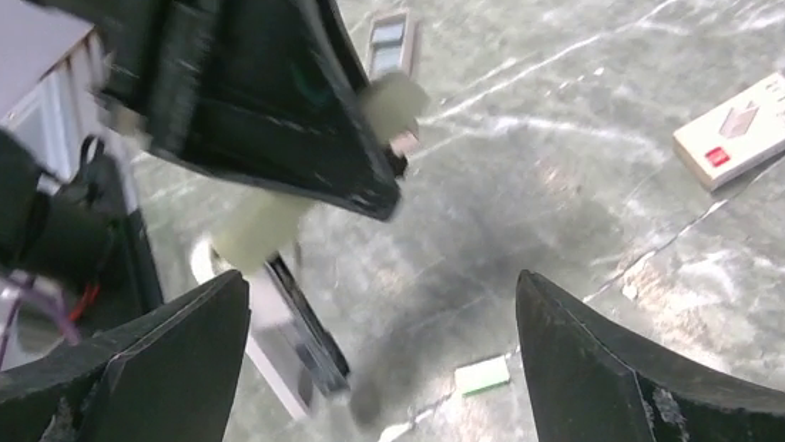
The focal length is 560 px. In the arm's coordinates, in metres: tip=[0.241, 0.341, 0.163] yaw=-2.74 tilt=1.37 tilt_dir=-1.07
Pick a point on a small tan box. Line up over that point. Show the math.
Small tan box: at (768, 117)
Spot straight below the gripper: (534, 381)
Error right in the picture ~ 0.123 m
Error up in the picture ~ 0.102 m
Picture right, in the arm's axes = (cos(yaw), sin(yaw)) = (cos(-2.74), sin(-2.74)) = (-0.920, -0.391)
Picture up, in the arm's axes = (-sin(yaw), cos(yaw)) = (0.391, -0.920)
Move = error right * picture right + error up * picture up = 0.123 * (-0.920, -0.391) + 0.102 * (0.391, -0.920) = (-0.073, -0.142) m
New position = tip + move = (0.241, 0.341) + (-0.073, -0.142) = (0.168, 0.199) m
Distance to move = sqrt((-0.073)**2 + (-0.142)**2) = 0.160 m
Lined up to begin with (within 0.02 m)? 0.160 >= 0.02, so no
